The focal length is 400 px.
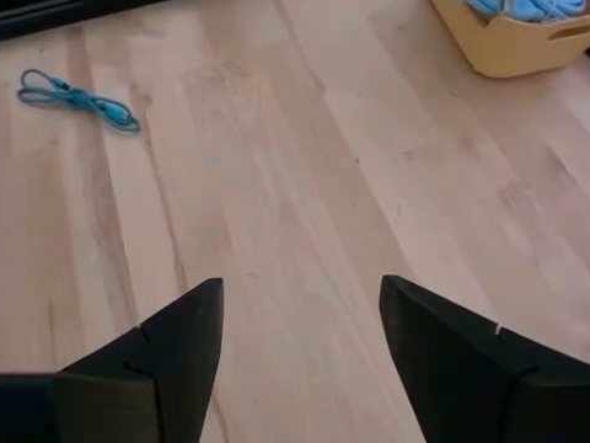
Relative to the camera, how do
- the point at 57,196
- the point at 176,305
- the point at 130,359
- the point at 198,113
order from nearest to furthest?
the point at 130,359, the point at 176,305, the point at 57,196, the point at 198,113

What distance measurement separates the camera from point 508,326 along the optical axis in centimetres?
33.6

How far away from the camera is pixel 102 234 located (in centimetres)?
35.3

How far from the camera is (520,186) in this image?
1.294ft

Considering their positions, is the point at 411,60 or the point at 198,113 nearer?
the point at 198,113

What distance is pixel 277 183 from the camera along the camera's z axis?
1.261ft

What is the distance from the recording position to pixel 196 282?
13.34 inches

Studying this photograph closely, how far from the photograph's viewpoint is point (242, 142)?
40.4 cm

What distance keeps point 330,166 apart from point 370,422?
0.23m

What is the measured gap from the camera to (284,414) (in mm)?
299

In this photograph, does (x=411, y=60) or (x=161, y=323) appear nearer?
(x=161, y=323)

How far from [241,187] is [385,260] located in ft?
0.48

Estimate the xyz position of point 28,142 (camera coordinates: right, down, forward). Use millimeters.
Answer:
(-278, -83, 393)

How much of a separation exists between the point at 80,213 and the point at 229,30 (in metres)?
0.28

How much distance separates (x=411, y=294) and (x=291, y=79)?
0.39m

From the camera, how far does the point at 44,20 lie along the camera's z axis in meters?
0.46

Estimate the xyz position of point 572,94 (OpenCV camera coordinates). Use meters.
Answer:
(0.293, -0.135, 0.447)

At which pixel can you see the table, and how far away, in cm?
(300, 326), 32.8 cm
